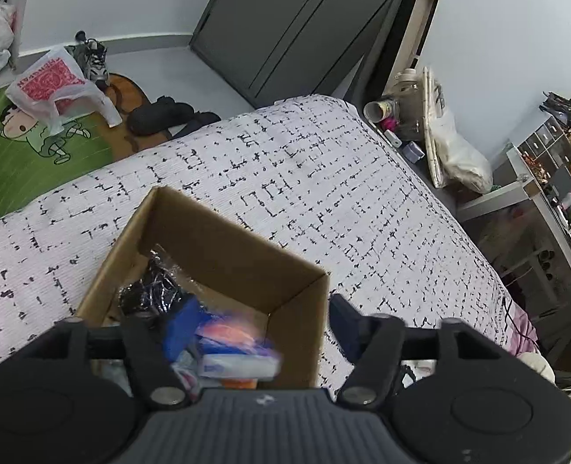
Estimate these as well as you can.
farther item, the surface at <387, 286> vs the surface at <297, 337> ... The surface at <387, 286>
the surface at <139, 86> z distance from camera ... 110.3 cm
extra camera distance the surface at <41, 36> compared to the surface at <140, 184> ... 44.5 cm
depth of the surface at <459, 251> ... 64.6 cm
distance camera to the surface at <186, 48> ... 143.3 cm
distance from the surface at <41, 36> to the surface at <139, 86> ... 46.8 cm
